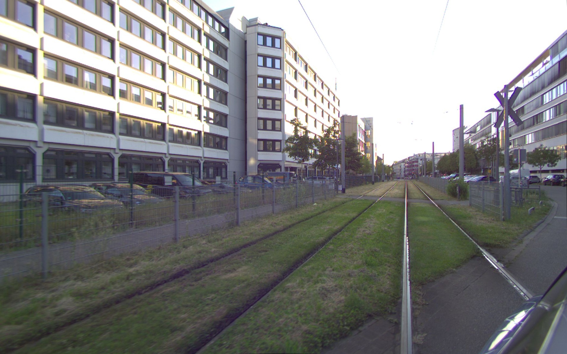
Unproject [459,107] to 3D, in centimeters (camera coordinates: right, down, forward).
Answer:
(1357, -479, 2208)

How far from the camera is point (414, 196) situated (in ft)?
64.5

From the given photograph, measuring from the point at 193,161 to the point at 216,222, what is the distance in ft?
93.3

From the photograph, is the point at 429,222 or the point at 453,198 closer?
the point at 429,222

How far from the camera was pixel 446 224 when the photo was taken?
8457 millimetres

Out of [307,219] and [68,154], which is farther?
[68,154]

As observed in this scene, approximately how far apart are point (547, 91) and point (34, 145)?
250ft

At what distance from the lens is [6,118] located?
1917cm

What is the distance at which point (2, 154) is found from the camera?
19.1m

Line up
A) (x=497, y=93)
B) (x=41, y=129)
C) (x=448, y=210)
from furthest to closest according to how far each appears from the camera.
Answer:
(x=41, y=129), (x=448, y=210), (x=497, y=93)

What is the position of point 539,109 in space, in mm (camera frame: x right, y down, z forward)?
(51243, -12196, 57884)

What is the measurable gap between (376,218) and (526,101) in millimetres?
75807

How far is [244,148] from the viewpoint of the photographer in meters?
47.1

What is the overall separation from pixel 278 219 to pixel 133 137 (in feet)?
77.1

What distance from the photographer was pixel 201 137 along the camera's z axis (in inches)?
1465

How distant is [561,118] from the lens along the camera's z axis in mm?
49521

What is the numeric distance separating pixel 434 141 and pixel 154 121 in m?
39.3

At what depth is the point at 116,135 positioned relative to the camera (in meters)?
26.3

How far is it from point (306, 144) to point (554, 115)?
54.6 meters

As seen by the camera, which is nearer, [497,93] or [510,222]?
[510,222]

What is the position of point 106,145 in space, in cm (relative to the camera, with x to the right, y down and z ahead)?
(-1494, -233, 2530)

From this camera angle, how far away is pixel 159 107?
3121 centimetres

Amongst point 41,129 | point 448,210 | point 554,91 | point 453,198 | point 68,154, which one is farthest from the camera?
point 554,91
